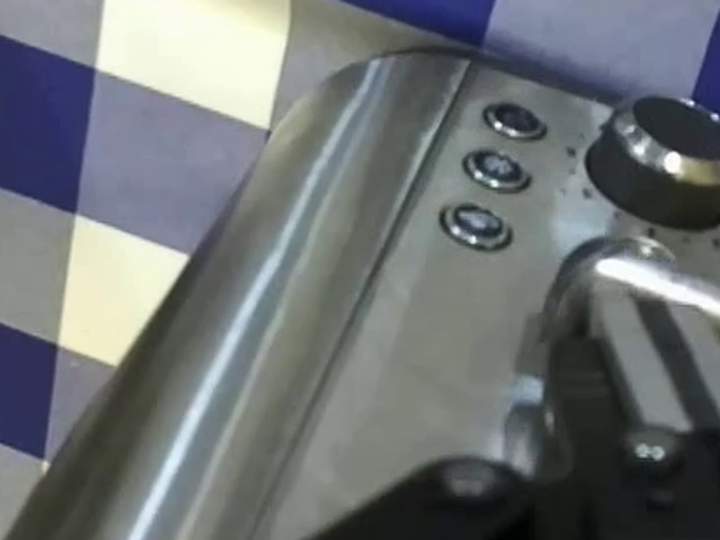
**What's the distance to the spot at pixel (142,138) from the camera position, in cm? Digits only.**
31.6

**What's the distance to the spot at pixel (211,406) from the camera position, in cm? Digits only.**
17.3

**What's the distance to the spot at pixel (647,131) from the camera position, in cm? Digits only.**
23.0

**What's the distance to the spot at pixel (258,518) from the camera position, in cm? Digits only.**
15.6

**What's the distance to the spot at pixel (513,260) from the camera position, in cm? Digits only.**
20.7

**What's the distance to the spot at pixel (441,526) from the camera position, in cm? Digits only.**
11.3

